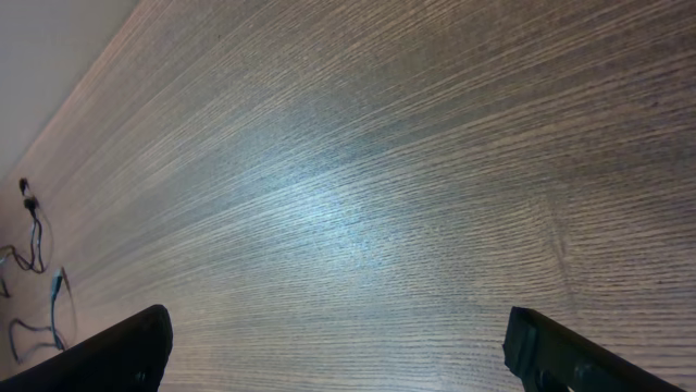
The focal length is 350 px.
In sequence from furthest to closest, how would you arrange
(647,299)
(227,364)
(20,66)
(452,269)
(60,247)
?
(60,247) > (20,66) > (227,364) > (452,269) > (647,299)

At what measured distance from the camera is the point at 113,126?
40.6 cm

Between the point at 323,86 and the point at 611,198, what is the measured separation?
0.558ft

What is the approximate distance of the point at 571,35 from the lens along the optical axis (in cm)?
15.5

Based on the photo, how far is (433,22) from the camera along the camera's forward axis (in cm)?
18.9

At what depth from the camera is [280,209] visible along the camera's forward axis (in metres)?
0.265

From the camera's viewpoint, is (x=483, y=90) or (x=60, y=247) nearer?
(x=483, y=90)

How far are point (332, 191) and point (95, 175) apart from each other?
375 mm

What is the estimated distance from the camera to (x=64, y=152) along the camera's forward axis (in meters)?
0.496

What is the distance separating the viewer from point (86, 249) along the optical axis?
482 millimetres

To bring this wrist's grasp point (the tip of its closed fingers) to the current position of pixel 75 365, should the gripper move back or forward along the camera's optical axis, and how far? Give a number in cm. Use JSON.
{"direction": "back", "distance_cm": 3.3}

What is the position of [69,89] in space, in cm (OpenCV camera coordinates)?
(-36.6, -14.0, 46.4)

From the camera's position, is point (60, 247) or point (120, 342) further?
point (60, 247)

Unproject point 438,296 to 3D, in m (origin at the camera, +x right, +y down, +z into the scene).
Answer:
(0.054, 0.058, 0.201)

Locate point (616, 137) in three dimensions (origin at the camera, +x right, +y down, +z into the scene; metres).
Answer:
(0.116, -0.025, 0.149)

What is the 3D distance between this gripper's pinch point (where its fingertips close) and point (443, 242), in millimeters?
116

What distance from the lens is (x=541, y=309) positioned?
0.563 feet

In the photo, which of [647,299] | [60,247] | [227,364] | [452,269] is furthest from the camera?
[60,247]

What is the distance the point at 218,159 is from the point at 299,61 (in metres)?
0.115

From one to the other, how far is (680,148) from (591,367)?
124mm

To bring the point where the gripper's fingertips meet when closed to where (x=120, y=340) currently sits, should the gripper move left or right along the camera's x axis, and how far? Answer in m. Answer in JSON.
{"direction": "left", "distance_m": 0.047}

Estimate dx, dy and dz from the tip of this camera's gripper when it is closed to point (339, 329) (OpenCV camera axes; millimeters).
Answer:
(-3, 58, 148)

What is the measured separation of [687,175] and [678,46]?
5.1 cm

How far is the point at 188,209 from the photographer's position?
0.333 metres

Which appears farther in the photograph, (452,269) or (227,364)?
(227,364)

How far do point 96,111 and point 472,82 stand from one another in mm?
448

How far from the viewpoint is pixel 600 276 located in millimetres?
157
